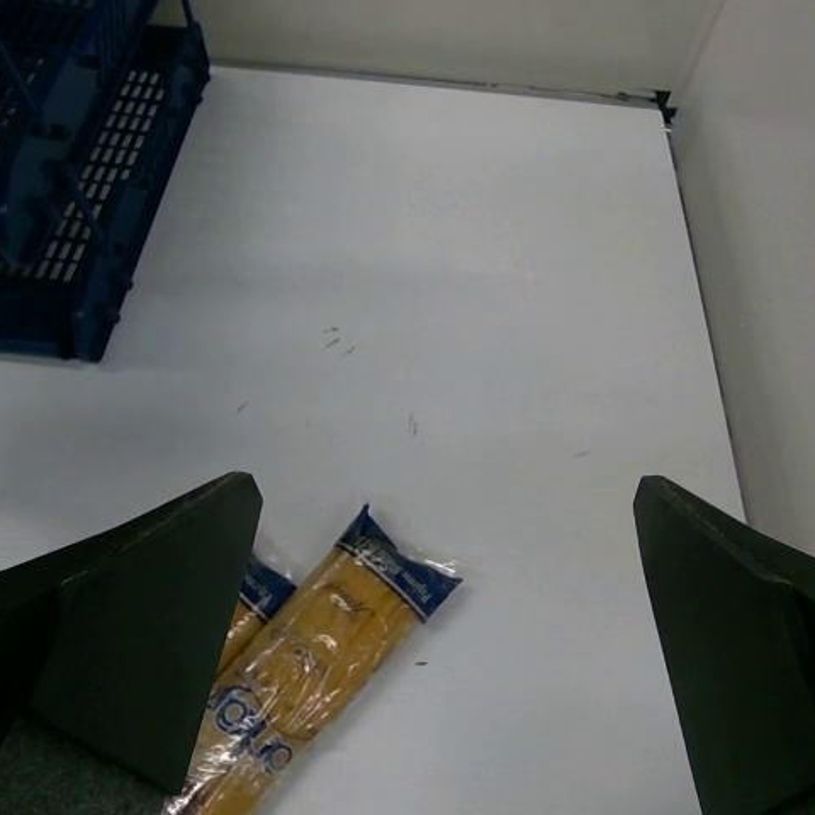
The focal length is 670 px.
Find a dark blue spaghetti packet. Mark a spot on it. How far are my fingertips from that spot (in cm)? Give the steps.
Where the fingertips would meet: pixel (443, 488), depth ≈ 14.9 cm
Dark blue spaghetti packet: pixel (423, 584), depth ≈ 39.2 cm
Ahead = object depth − fingertip depth = 39.2 − 14.9 = 24.3 cm
Right of the fingertips ≈ -2.2 cm
Down from the fingertips ≈ 8.8 cm
Total distance = √(ahead² + right² + down²) = √(24.3² + (-2.2)² + 8.8²) = 25.9 cm
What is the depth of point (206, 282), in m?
0.502
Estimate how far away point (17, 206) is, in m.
0.351
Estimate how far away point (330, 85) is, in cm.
61.8
